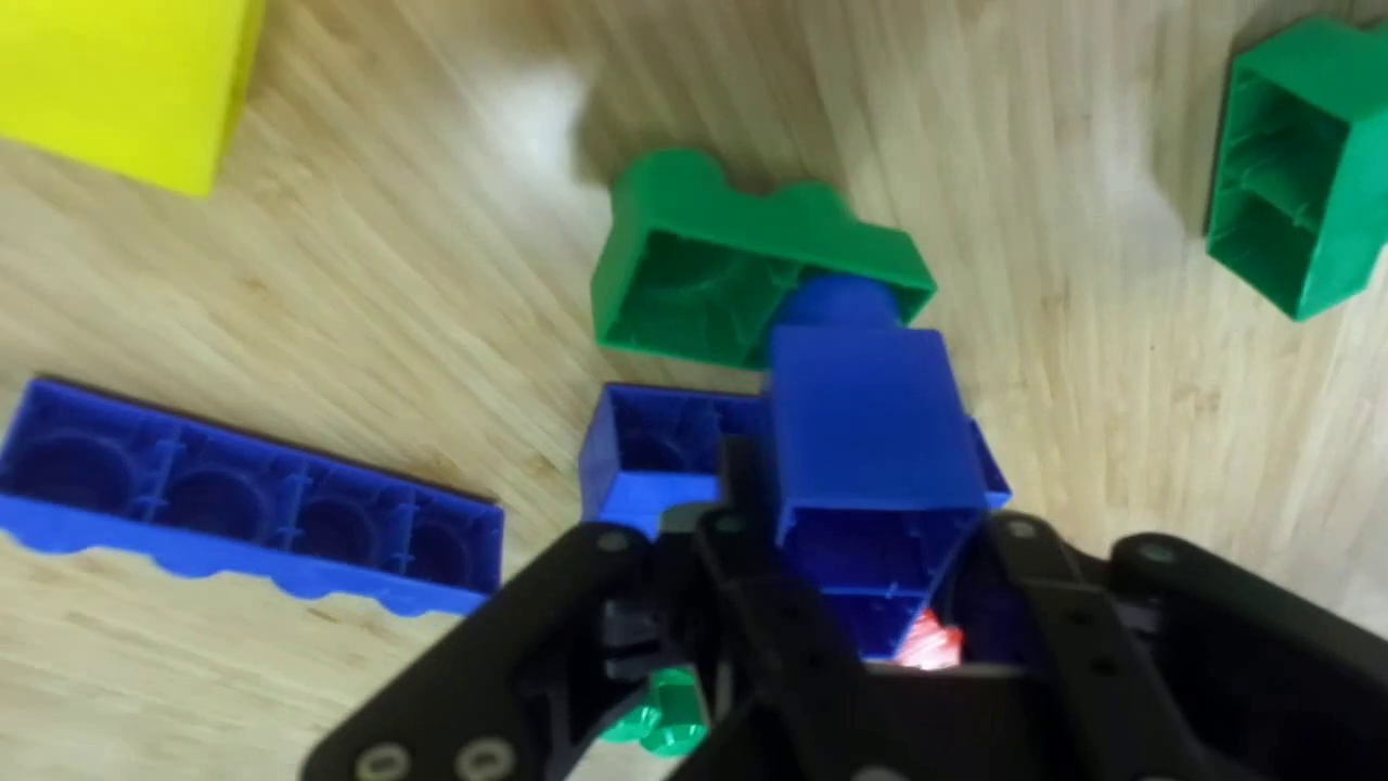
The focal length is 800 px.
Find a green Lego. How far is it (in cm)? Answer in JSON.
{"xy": [758, 234], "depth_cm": 15.4}
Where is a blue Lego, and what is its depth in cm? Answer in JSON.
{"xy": [878, 412], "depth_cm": 13.5}
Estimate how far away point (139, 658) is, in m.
0.30
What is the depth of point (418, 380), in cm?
21.1
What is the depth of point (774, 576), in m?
0.10
